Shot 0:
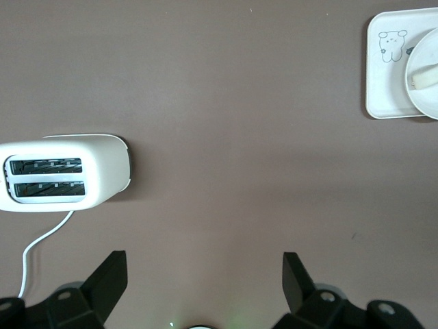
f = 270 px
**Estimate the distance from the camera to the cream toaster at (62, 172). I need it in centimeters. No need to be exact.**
Looks like 50 cm.

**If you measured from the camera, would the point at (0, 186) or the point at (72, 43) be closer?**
The point at (0, 186) is nearer.

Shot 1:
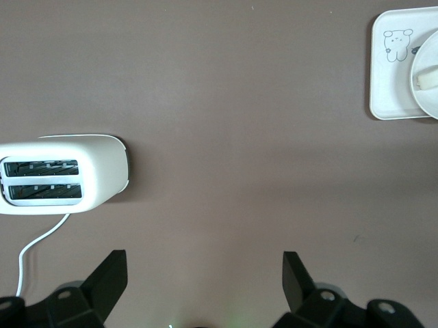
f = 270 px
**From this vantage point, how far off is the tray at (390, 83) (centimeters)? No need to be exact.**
Around 57 cm.

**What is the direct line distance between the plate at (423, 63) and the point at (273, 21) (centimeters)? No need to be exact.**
The distance is about 33 cm.

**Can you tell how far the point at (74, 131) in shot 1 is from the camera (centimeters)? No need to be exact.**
Roughly 60 cm from the viewpoint.

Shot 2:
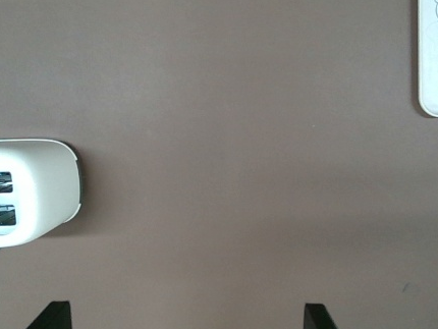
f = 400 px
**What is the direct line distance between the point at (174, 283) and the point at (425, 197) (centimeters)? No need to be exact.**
roughly 44 cm

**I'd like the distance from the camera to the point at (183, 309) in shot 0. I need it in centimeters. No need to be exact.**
The depth is 69 cm.

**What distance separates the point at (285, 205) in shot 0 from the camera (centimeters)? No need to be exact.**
That's 64 cm.

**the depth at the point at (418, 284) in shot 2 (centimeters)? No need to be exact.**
66 cm.

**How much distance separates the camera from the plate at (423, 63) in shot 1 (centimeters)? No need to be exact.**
Somewhere near 56 cm.

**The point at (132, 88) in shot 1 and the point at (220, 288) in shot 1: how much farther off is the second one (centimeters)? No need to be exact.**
Estimated 9 cm.

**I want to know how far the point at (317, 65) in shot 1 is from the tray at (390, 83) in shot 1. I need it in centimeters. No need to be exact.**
It comes to 16 cm.

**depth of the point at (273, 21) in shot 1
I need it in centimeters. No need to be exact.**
Roughly 55 cm from the viewpoint.

